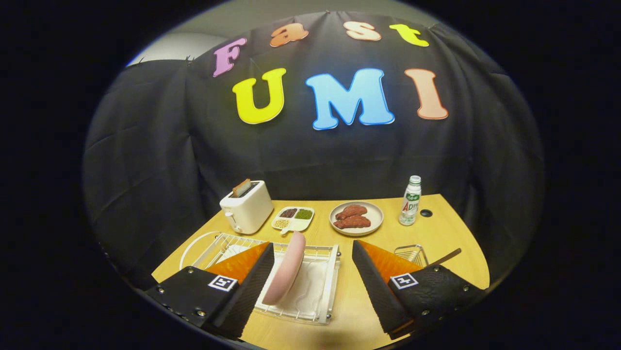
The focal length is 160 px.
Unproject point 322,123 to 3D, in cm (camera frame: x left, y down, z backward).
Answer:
(-3.1, -28.2, -63.8)

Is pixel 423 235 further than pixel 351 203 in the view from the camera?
No

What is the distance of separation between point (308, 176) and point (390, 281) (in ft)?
2.232

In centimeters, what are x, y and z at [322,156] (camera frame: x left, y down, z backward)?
(-3.0, -12.7, -69.0)

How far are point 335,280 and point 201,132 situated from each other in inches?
42.08

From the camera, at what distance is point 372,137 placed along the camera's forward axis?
24.46 inches

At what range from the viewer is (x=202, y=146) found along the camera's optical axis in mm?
788

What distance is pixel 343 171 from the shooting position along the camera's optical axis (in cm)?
69.8

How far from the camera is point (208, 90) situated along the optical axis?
0.637m

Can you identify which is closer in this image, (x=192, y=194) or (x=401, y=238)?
(x=401, y=238)

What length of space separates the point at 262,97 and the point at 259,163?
1.245ft

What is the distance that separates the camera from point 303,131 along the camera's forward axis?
2.180 ft

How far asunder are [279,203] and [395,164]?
1.920 ft

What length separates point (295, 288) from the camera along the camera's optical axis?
11.85 inches

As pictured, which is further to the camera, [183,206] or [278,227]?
[183,206]

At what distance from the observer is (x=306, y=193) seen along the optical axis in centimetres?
77.2

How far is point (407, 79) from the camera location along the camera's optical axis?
1.545ft
